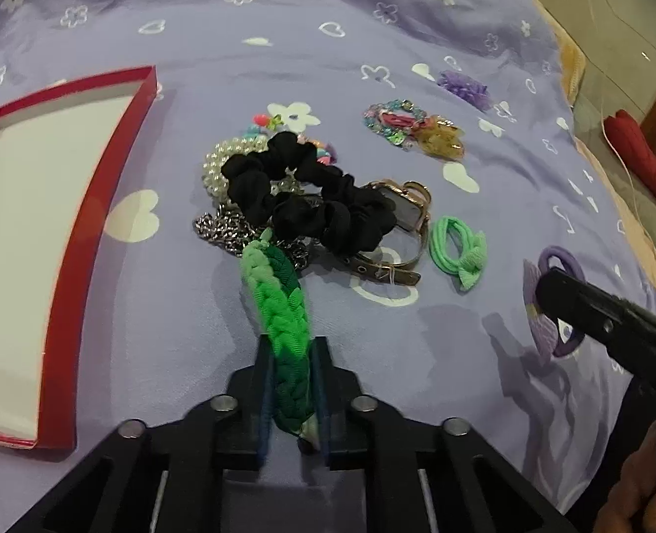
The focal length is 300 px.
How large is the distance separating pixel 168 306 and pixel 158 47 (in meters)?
0.309

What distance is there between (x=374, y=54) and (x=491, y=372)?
0.409 meters

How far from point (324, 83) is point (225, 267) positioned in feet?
0.712

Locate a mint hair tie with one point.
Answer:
(458, 250)

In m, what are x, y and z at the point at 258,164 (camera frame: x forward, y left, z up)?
(0.149, 0.035, 0.053)

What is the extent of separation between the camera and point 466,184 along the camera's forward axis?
235 mm

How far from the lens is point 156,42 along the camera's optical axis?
0.237 m

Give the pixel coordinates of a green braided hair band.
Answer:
(279, 298)

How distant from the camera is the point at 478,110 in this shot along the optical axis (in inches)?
13.07

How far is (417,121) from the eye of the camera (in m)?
0.244

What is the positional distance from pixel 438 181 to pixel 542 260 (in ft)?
0.423

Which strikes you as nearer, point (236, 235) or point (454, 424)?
point (454, 424)

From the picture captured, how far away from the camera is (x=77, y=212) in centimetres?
10.4

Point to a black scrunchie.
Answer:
(306, 196)

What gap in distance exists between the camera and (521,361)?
142 millimetres

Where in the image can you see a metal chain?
(227, 233)

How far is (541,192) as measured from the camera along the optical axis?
27.6cm

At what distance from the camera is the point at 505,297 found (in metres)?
0.169

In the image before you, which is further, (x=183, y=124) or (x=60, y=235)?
(x=183, y=124)

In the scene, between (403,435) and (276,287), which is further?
(276,287)

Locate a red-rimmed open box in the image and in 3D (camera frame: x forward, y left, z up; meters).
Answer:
(74,260), at (0.100, 0.111, 0.003)

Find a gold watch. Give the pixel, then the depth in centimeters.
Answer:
(407, 212), 17.9 centimeters

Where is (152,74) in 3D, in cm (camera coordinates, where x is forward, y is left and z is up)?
(18.8, 14.3, 16.6)
